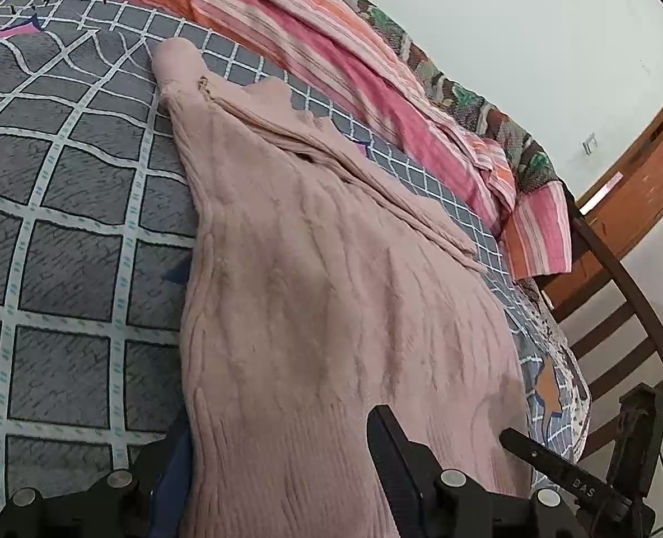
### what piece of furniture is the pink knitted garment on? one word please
bed

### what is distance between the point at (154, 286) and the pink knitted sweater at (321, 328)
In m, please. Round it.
0.07

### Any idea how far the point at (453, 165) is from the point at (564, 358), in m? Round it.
0.48

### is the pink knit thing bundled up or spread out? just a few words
mostly spread out flat

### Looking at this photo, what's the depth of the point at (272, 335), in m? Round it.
0.12

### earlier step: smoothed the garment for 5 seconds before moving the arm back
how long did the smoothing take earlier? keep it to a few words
5 seconds

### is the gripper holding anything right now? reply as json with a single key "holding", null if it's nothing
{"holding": null}

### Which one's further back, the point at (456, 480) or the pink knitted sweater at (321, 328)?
pink knitted sweater at (321, 328)

